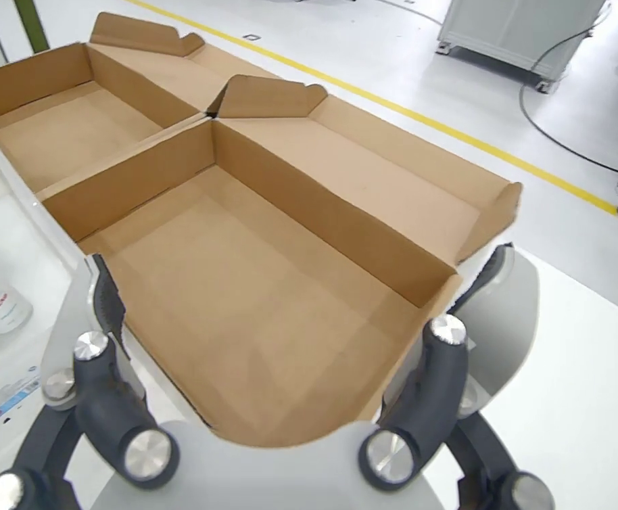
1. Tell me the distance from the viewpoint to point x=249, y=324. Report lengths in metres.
0.30 metres.
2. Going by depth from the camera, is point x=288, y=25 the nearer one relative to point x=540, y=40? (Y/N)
N.
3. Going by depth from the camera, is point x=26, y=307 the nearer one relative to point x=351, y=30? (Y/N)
Y.
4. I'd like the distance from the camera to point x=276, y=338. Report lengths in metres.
0.30 metres.
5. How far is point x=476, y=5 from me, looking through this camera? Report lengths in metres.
2.23 metres.
